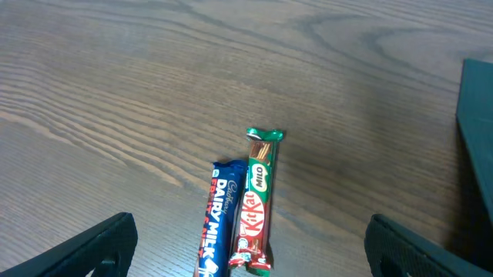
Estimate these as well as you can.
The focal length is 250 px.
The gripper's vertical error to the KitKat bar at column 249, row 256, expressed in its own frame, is 12.6 centimetres down.
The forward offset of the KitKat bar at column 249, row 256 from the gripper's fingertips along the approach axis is 8.7 centimetres.
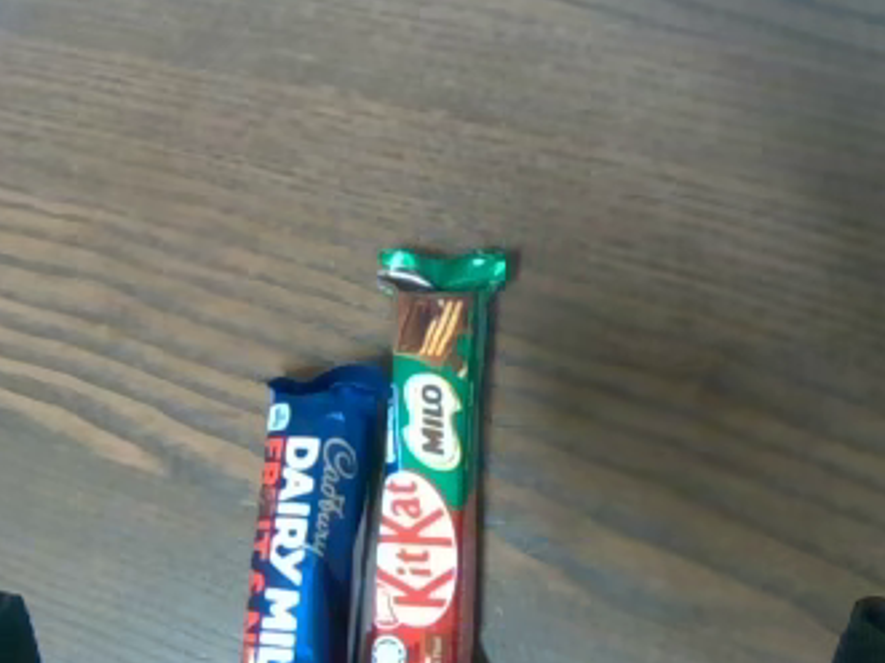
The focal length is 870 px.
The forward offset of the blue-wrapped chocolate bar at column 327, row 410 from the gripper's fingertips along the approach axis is 14.4 centimetres.
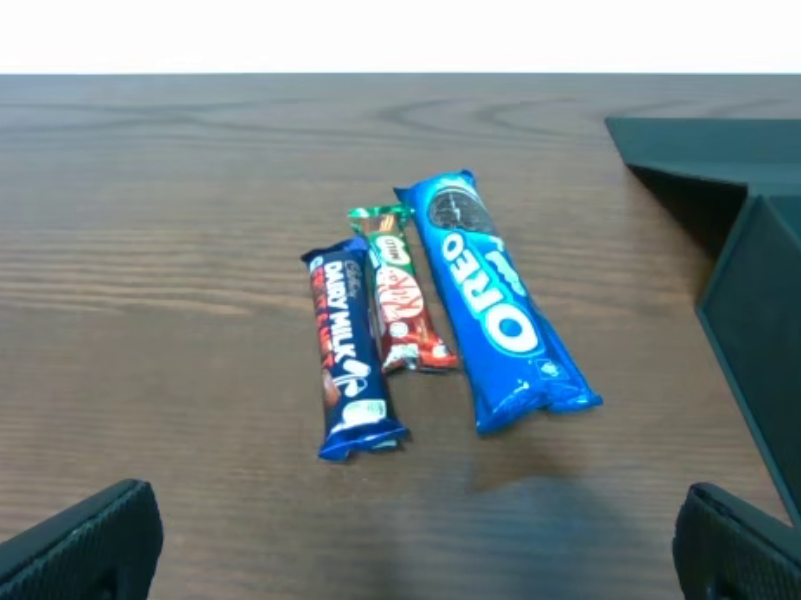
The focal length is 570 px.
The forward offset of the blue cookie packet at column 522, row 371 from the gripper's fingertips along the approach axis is 14.5 centimetres.
